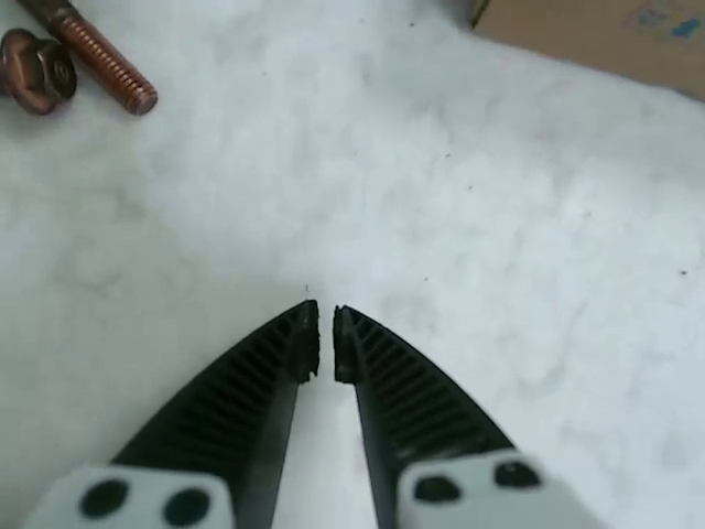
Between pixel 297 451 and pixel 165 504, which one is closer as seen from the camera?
pixel 165 504

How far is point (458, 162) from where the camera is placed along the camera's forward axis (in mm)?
137

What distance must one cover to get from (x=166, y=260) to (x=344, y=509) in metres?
0.079

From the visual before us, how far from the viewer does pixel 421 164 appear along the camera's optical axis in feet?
0.448

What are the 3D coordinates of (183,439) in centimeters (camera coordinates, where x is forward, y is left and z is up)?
(8.7, 3.1, -3.0)

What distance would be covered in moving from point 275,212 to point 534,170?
7.2 cm

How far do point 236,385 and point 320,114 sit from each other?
0.076 metres

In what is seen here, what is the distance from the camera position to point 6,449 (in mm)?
124

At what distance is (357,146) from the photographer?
0.136 meters

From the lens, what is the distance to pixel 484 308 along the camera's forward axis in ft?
0.438

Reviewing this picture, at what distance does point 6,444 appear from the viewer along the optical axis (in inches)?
4.89

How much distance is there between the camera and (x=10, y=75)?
0.119m

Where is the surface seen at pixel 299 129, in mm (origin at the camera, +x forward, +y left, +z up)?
(136, 18, 37)

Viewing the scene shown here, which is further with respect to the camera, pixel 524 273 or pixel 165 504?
pixel 524 273

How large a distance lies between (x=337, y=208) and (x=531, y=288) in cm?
5.7

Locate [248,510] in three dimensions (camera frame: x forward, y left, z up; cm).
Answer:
(7.8, 1.8, -3.9)

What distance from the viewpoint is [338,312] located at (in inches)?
4.97

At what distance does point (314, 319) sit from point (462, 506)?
6.2cm

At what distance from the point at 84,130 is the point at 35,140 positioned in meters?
0.013

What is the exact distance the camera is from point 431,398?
9.8 cm

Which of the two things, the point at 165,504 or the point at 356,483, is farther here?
the point at 356,483
